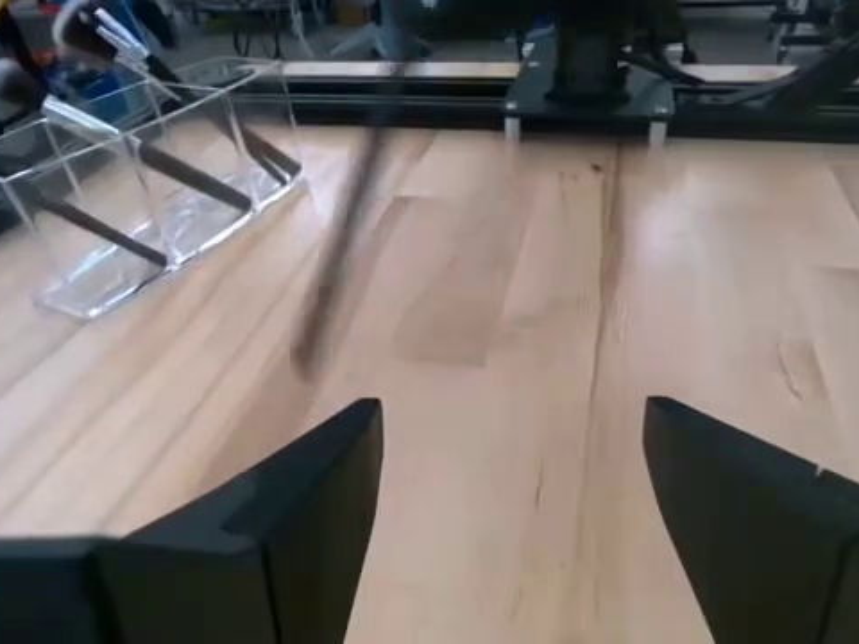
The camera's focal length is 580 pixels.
Question: What left-right shift would put the TCP in line with the holder seen at 158,170 in centimetres?
Answer: 18.0 to the left

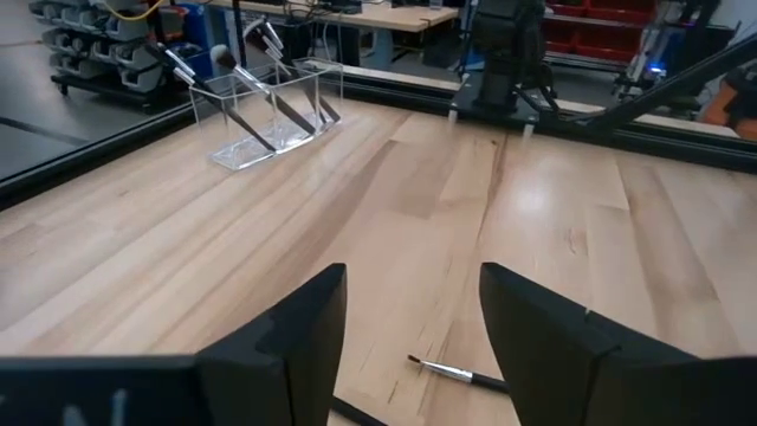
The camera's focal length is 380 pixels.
Question: What left-right shift would put the TCP in line with the short brush seen at 455,373 in centimetres?
Answer: 3.4 to the right

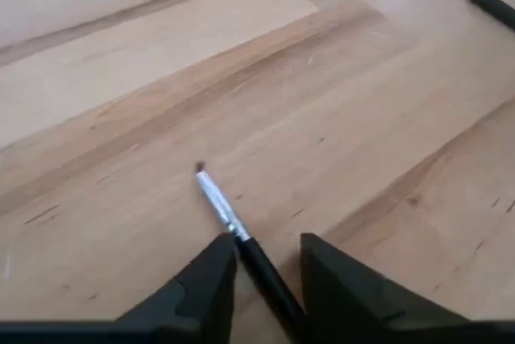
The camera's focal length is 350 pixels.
Question: What left-right shift would put the TCP in line with the silver ferrule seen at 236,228 in centimetres?
Answer: 1.0 to the left

